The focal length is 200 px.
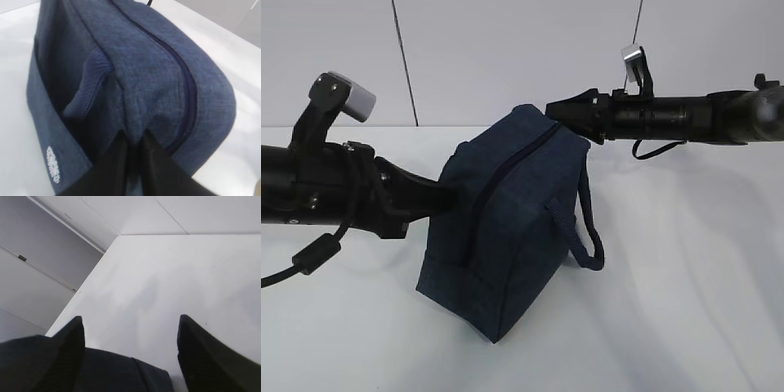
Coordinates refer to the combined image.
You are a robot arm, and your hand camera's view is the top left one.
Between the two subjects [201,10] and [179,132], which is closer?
[179,132]

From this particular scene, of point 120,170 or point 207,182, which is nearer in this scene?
point 120,170

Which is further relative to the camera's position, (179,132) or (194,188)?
(179,132)

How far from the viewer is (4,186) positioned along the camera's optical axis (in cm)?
22.7

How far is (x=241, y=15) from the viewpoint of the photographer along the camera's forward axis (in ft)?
2.293

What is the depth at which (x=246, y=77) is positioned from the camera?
48.3cm

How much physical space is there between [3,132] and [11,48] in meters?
0.159

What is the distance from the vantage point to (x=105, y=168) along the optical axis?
0.256 ft

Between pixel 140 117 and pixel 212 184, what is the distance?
25.1cm

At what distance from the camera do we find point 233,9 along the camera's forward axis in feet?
2.308

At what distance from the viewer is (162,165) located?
0.080 meters

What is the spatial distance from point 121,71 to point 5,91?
0.858ft

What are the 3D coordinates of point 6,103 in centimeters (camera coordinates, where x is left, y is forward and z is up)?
(17.6, 28.8, -1.7)

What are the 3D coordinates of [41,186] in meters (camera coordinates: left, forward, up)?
(0.105, 0.237, -0.111)

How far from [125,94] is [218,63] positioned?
444mm

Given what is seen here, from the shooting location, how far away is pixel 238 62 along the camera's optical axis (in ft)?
1.701

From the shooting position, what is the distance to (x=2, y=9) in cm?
39.8
